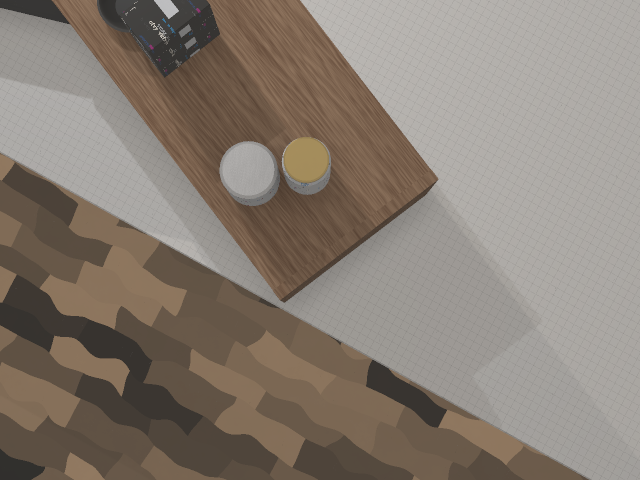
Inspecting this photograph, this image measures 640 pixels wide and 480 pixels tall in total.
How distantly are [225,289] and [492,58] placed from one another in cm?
105.2

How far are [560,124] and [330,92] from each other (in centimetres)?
42.0

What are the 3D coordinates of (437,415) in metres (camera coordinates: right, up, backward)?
(0.253, -0.378, -2.912)

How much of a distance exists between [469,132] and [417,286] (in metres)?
0.248

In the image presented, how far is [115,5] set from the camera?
1.839 metres

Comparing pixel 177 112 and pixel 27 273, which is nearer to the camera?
pixel 177 112

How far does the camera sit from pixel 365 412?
114.66 inches

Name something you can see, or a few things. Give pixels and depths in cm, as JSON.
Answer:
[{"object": "can", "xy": [250, 173], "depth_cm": 171.8}, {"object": "box", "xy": [170, 30], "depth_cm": 166.6}]

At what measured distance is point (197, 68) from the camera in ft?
6.028

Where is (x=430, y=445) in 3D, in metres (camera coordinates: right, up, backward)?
(0.237, -0.442, -2.908)

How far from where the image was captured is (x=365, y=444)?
114.49 inches

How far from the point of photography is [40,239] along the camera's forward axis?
2.935m

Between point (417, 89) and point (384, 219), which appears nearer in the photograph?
point (384, 219)

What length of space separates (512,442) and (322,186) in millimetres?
1298

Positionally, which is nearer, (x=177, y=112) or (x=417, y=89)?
(x=177, y=112)

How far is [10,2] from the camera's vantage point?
6.588 feet

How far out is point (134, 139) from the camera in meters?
2.061

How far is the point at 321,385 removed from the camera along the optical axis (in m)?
2.916
